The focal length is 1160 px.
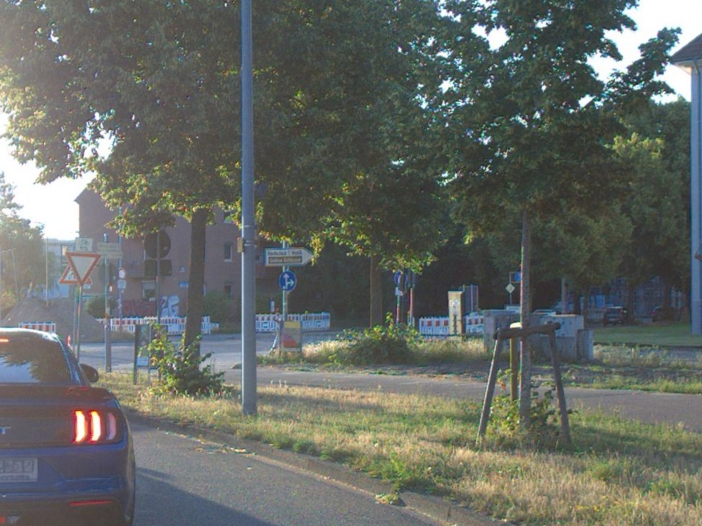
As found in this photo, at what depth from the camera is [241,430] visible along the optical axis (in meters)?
13.4

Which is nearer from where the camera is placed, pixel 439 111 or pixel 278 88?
pixel 439 111

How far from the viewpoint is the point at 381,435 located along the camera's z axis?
12.5 metres

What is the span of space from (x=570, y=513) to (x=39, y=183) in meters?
15.5

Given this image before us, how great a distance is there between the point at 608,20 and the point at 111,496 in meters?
7.39

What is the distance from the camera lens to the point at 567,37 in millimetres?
11688

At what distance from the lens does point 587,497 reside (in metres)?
8.65

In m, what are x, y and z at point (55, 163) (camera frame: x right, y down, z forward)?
(-5.54, -1.79, 21.44)

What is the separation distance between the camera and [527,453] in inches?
443

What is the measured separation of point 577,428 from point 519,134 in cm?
301

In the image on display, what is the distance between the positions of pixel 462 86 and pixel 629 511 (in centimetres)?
532

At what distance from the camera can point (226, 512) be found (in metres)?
8.62

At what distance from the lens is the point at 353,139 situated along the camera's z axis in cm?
1883

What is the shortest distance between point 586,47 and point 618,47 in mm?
1204

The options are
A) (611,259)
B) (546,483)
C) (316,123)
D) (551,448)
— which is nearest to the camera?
(546,483)

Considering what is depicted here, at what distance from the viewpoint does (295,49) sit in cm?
1882

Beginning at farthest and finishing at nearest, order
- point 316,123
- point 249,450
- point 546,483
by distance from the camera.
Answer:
1. point 316,123
2. point 249,450
3. point 546,483

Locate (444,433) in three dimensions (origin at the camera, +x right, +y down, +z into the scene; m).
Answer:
(1.02, 1.78, 12.76)

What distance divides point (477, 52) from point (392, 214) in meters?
18.0

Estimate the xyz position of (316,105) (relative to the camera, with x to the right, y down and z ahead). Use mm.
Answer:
(-617, -2609, 20302)

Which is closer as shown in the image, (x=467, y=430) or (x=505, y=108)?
(x=505, y=108)

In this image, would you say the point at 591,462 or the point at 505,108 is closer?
the point at 591,462

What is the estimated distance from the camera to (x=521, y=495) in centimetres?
881
